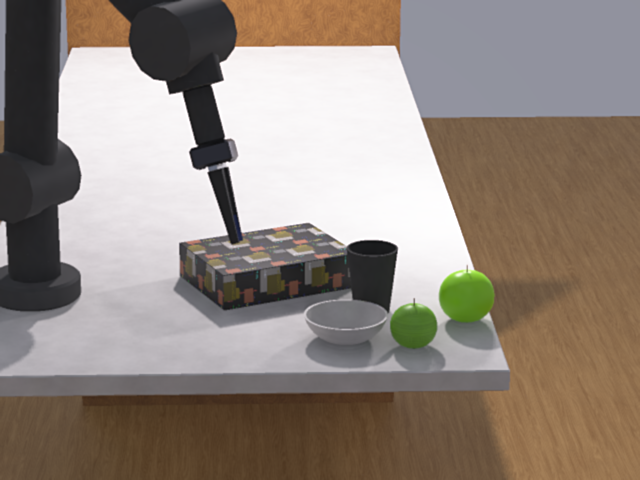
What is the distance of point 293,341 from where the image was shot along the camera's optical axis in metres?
2.500

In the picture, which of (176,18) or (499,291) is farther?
(499,291)

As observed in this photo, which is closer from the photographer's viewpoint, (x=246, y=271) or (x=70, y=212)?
(x=246, y=271)

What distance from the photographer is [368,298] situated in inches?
101.39

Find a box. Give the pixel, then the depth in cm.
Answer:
(265, 266), 262.8 cm

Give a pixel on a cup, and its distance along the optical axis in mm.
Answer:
(372, 271), 2556 mm

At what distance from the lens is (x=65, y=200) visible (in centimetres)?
262.5

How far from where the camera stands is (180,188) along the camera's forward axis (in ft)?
10.406

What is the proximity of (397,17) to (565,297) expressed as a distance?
4.386ft

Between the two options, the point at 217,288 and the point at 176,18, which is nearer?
the point at 176,18

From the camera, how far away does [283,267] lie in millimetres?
2634

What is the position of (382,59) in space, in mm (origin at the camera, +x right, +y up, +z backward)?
(141, 408, -4112)

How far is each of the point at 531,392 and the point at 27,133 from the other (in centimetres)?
232.2

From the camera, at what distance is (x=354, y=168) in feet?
10.798

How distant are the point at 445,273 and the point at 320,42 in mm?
1567

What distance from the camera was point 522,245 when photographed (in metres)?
5.677

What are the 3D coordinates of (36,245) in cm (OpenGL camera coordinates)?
(-40.5, -0.8, -259.8)

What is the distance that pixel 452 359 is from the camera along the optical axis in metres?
2.441

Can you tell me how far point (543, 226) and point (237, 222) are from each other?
349.9cm
